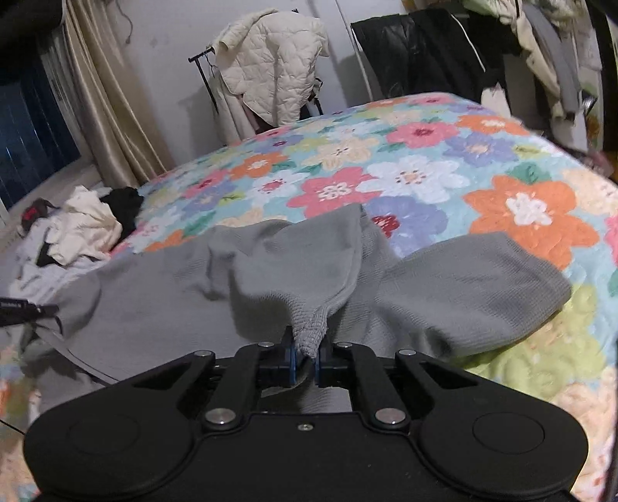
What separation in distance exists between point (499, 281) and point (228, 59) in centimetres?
137.1

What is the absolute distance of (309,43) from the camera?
0.959m

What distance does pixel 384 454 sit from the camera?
4.6 centimetres

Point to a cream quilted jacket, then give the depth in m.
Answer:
(270, 66), 1.068 m

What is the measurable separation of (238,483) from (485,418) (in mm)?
54

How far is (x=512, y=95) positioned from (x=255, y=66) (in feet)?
4.523

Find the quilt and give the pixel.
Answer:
(425, 162)

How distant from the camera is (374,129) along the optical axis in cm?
63.7

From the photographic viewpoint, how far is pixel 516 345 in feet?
0.520

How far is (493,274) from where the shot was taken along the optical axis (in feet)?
0.647

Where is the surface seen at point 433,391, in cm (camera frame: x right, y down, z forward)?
(3.3, 3.2, 6.2)

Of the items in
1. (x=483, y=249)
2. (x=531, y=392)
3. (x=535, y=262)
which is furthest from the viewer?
(x=483, y=249)

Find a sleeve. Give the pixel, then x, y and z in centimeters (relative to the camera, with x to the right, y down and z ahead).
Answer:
(483, 286), at (14.2, 1.5, 19.5)

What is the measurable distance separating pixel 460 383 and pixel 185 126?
6.291 ft

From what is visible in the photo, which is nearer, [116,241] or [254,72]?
[116,241]

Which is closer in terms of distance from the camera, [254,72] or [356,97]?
[254,72]

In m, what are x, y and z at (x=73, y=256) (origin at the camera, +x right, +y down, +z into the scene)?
(-0.518, -0.023, 0.490)

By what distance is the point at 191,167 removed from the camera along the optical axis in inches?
39.55

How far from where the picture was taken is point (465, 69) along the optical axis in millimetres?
911

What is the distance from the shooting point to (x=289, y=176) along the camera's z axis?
553 millimetres
